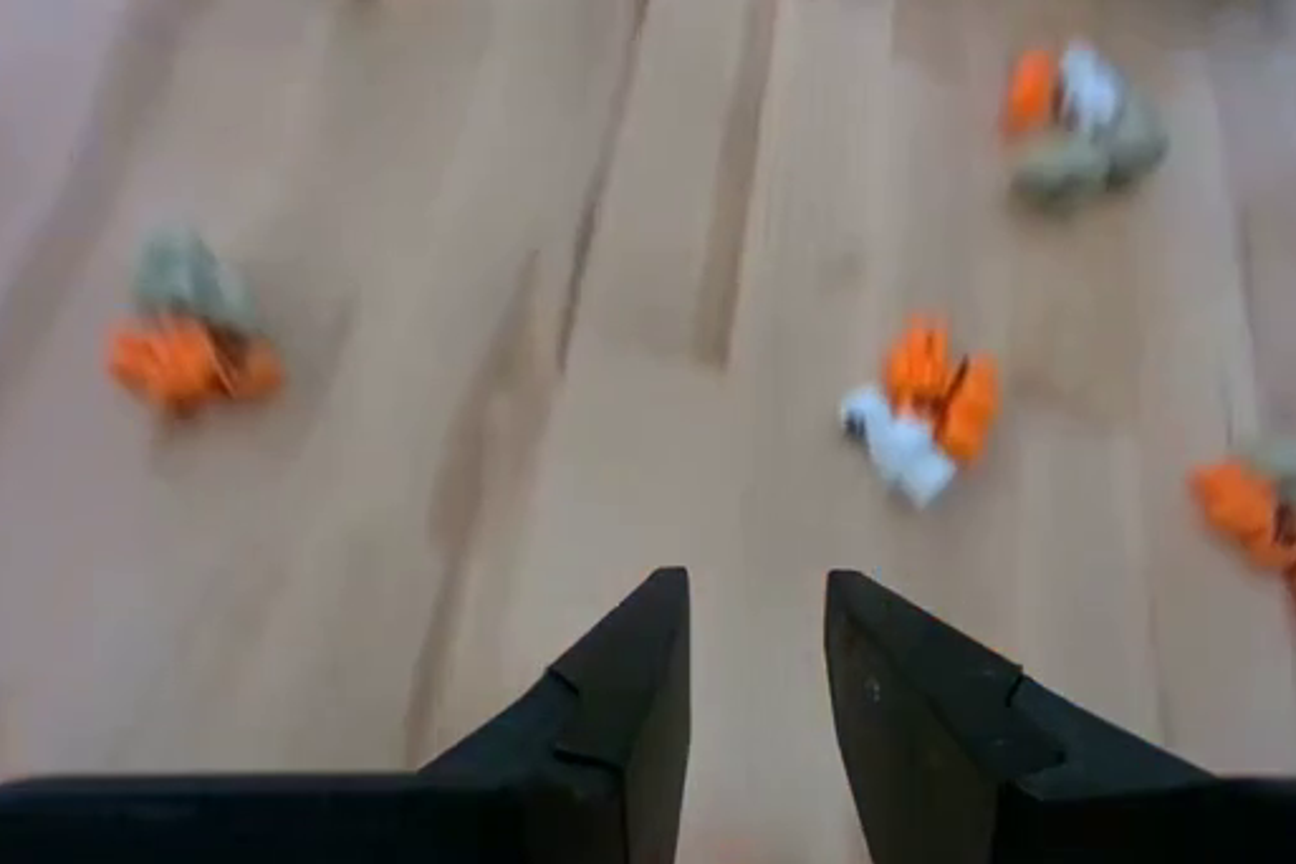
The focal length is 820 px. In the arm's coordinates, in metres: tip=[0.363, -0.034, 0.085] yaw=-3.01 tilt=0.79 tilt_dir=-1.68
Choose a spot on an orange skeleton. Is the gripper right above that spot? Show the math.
Orange skeleton: pixel (1289, 539)
Going straight down, the gripper lands at: (642, 695)
Error right in the picture ≈ 0.189 m
Error up in the picture ≈ 0.049 m
Picture right, in the arm's axes = (cos(yaw), sin(yaw)) = (cos(-3.01), sin(-3.01)) = (-0.991, -0.131)
Picture up, in the arm's axes = (-sin(yaw), cos(yaw)) = (0.131, -0.991)
Move = error right × picture right + error up × picture up = 0.189 × (-0.991, -0.131) + 0.049 × (0.131, -0.991) = (-0.181, -0.073) m
Target = tip + move = (0.363, -0.034) + (-0.181, -0.073) = (0.182, -0.107) m
Length of the move = √((-0.181)² + (-0.073)²) = 0.195 m
Lined up (within 0.02 m)? 0.195 ≥ 0.02, so no
